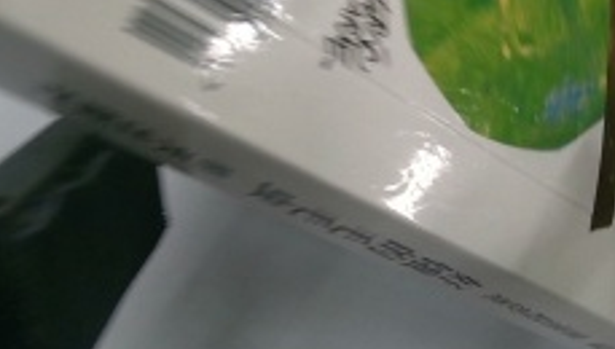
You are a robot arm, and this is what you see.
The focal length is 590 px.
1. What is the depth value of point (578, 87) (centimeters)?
roughly 9.2 cm
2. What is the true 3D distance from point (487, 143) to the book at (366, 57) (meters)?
roughly 0.023 m
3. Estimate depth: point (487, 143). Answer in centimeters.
roughly 8.1 cm
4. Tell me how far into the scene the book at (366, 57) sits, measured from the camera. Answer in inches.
roughly 2.8 in
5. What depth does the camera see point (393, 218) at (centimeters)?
roughly 7.6 cm
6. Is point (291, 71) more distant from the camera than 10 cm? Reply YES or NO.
NO
